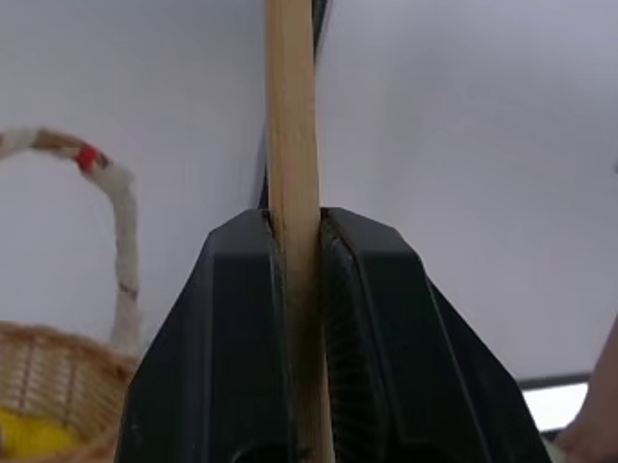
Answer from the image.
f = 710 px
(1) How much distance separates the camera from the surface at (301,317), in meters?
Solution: 0.093 m.
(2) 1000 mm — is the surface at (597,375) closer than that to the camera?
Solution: Yes.
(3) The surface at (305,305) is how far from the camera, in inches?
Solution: 3.7 in.
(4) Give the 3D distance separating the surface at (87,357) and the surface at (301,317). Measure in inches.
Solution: 15.9 in.
